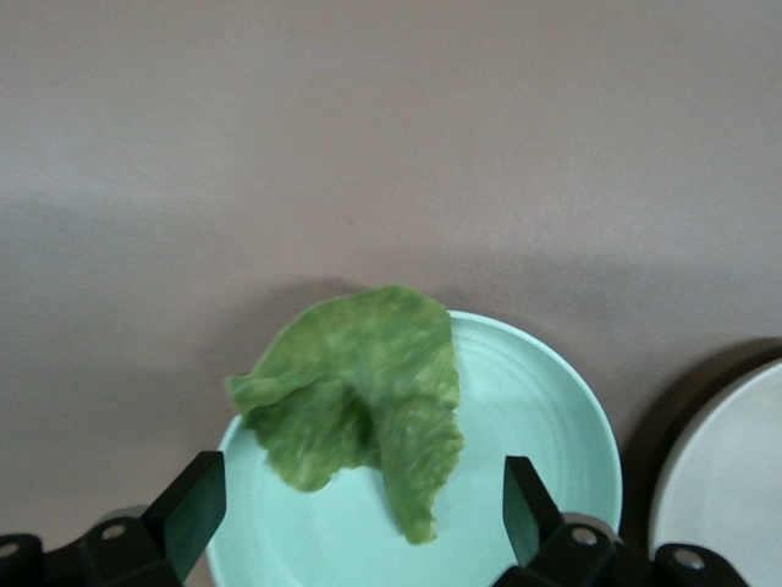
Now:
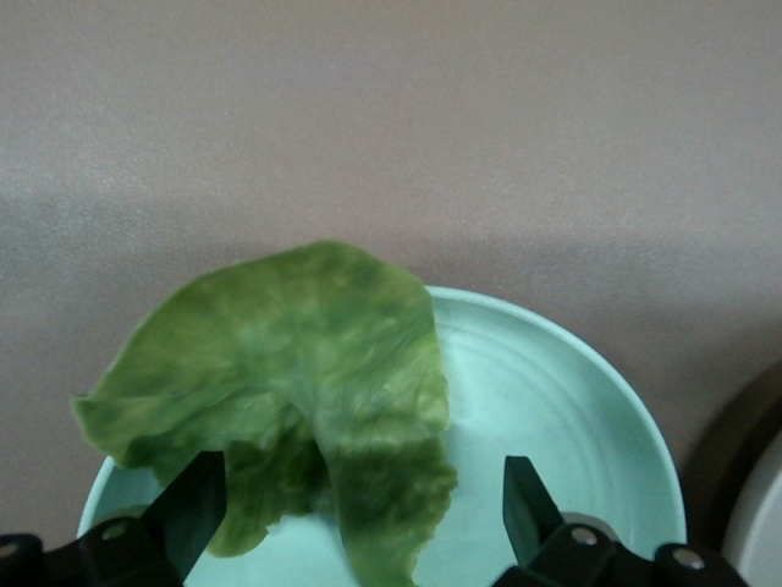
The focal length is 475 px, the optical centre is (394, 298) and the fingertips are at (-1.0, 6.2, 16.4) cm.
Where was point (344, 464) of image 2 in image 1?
[388, 429]
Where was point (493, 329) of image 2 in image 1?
[491, 339]
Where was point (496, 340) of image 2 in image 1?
[493, 347]
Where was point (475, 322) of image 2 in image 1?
[479, 334]
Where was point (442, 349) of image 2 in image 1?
[456, 352]
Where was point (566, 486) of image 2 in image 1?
[541, 452]
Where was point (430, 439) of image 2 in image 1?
[446, 414]
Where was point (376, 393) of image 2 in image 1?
[410, 381]
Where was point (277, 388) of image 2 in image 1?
[344, 376]
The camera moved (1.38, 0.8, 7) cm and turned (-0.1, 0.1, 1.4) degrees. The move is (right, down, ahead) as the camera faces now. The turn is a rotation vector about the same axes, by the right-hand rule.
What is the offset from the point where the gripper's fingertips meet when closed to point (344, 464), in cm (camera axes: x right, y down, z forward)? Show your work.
In image 1: (388, 429)
Lens distortion: small
Corrected for the turn = (388, 429) rotated by (0.1, -0.1, -1.4) degrees = (390, 428)
Parallax in x = 390 − 344 = 46 px
Pixels from centre = 390 − 394 = -4 px
Depth = (focal length × move right − pixels from centre × move ahead) ÷ parallax = (475 × 1.38 − (-4) × 7) ÷ 46 = (655.5 − (-28)) ÷ 46 = 683.5 ÷ 46 = 14.9 cm
Right of the camera = (x − centre x) × depth ÷ focal length = (344 − 394) × 14.9 ÷ 475 = -1.6 cm
Down from the camera = (y − centre y) × depth ÷ focal length = (464 − 298) × 14.9 ÷ 475 = 5.2 cm
Offset = (right, down, depth) − fingertips = (-1.6, 5.2, 14.9) − (-1.0, 6.2, 16.4) = (-0.6, -1.0, -1.5) cm
Between the fingers? maybe
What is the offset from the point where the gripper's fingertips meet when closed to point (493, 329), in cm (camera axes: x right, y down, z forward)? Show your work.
In image 1: (491, 339)
Lens distortion: small
Corrected for the turn = (491, 339) rotated by (0.1, -0.1, -1.4) degrees = (491, 336)
Parallax in y = 336 − 329 = 7 px, too small to triangulate
Estimated depth ≈ 15.6 cm
Right of the camera = (x − centre x) × depth ÷ focal length = (493 − 394) × 15.6 ÷ 475 = 3.3 cm
Down from the camera = (y − centre y) × depth ÷ focal length = (329 − 298) × 15.6 ÷ 475 = 1.0 cm
Offset = (right, down, depth) − fingertips = (3.3, 1.0, 15.6) − (-1.0, 6.2, 16.4) = (4.3, -5.2, -0.8) cm
Between the fingers? no
